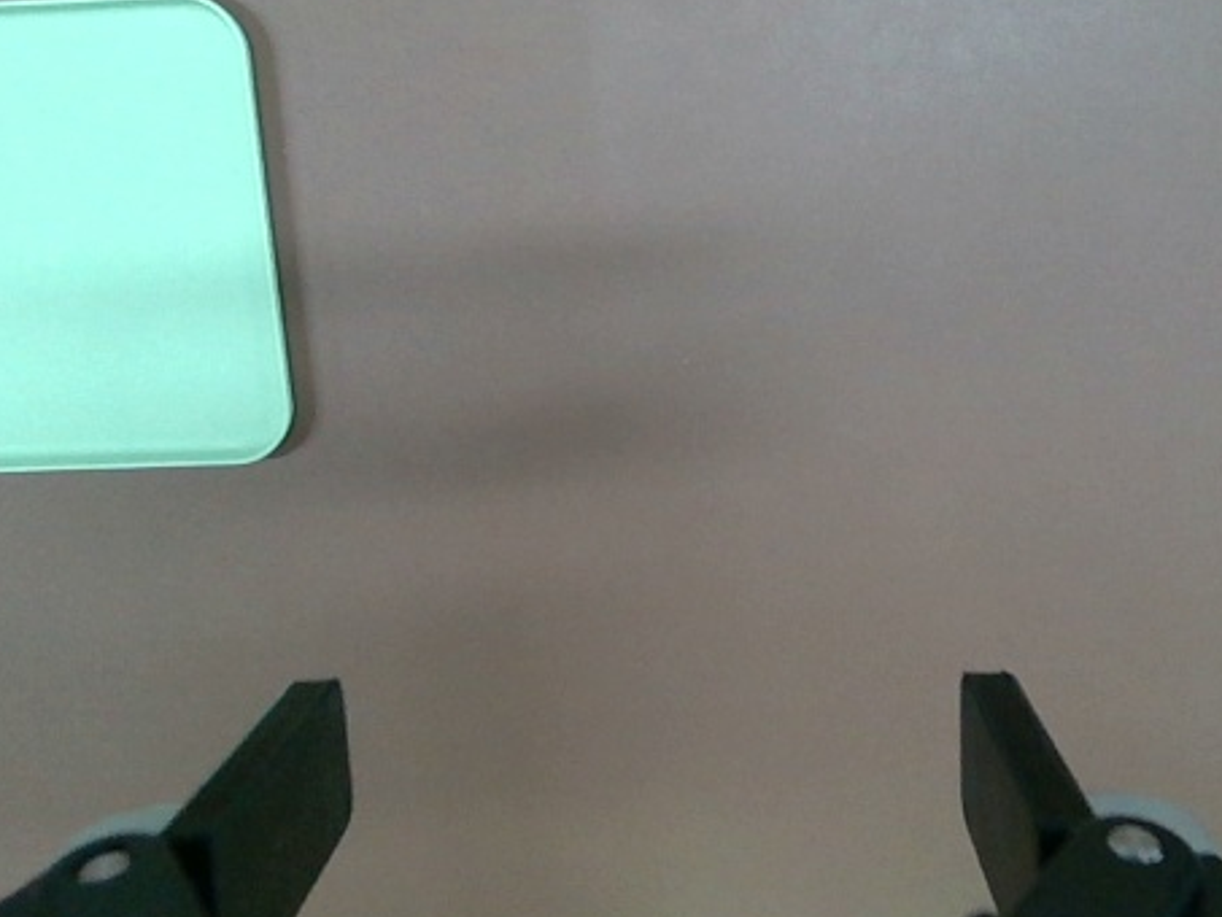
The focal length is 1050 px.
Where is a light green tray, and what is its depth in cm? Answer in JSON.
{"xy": [66, 287], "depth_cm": 59.4}
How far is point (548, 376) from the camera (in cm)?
60.1
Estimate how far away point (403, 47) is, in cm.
57.0
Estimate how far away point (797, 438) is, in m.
0.603
